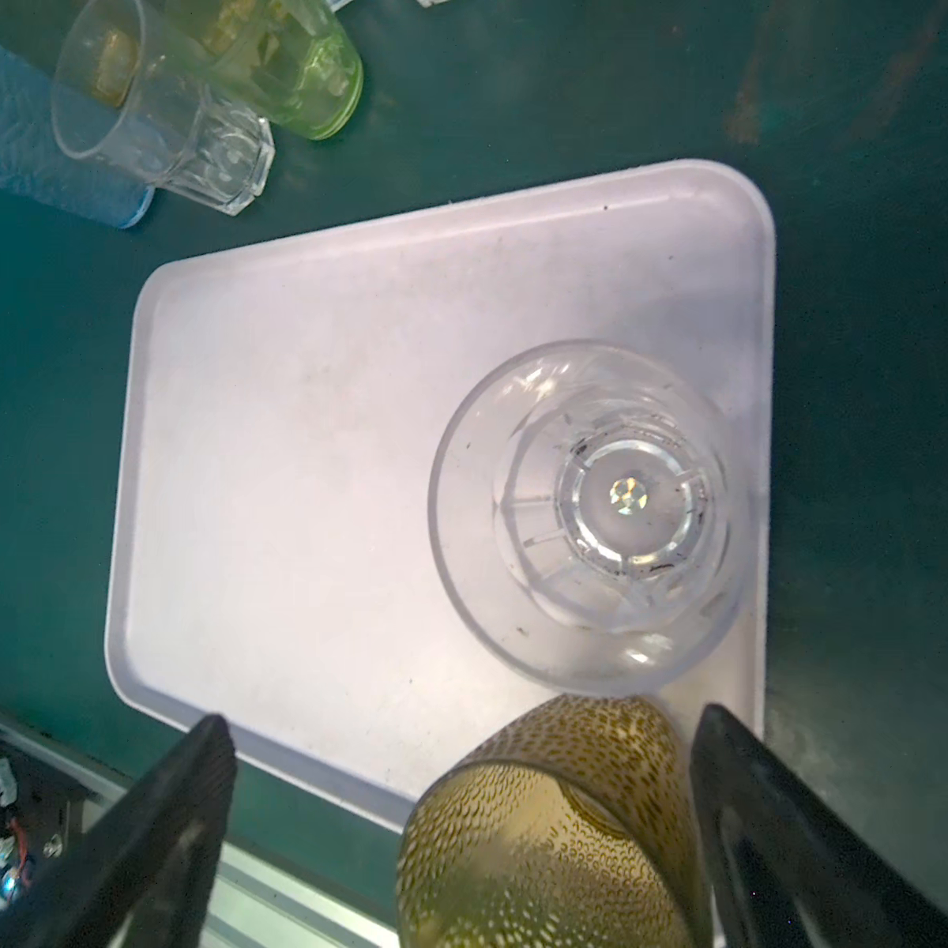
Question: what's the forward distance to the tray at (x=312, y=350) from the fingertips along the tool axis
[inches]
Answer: The fingertips would come level with the tray at (x=312, y=350) after a forward move of 9.1 in.

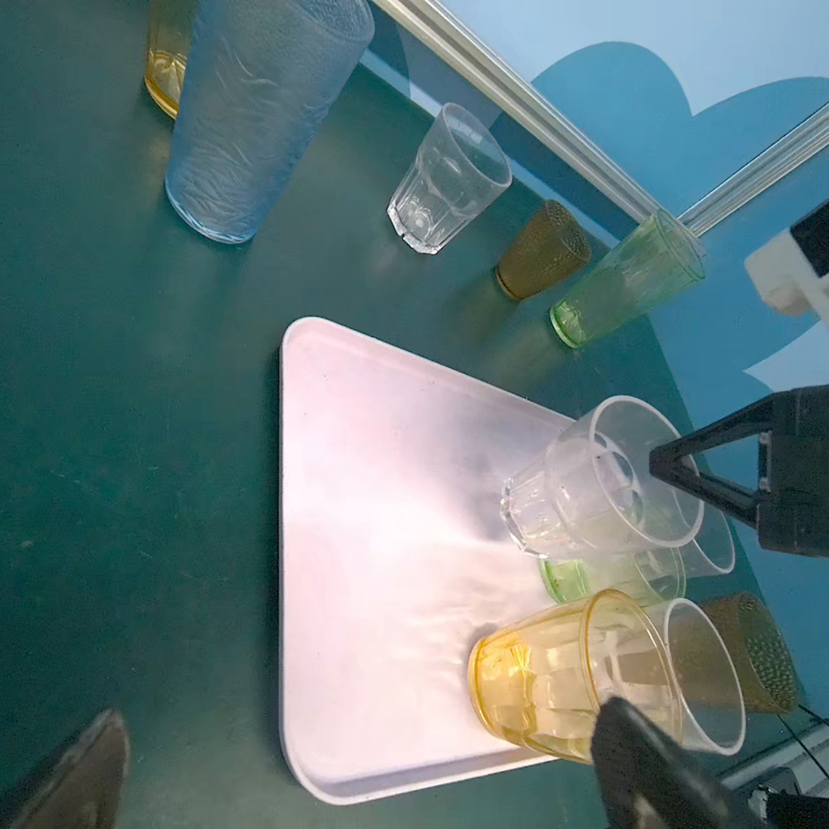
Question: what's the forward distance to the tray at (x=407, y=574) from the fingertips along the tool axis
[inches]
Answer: The fingertips would come level with the tray at (x=407, y=574) after a forward move of 6.6 in.

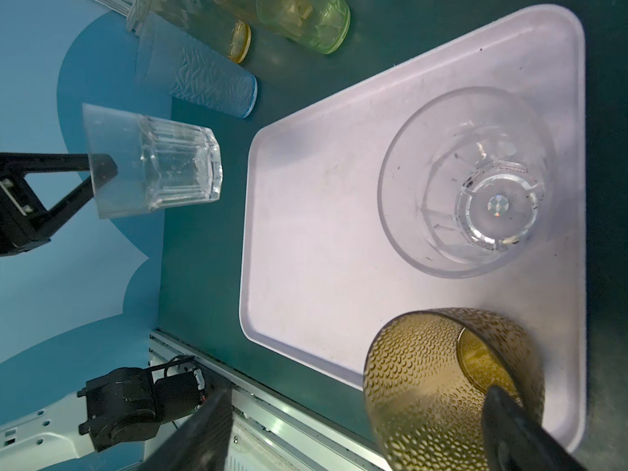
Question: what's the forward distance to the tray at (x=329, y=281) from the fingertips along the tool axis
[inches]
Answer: The fingertips would come level with the tray at (x=329, y=281) after a forward move of 7.8 in.

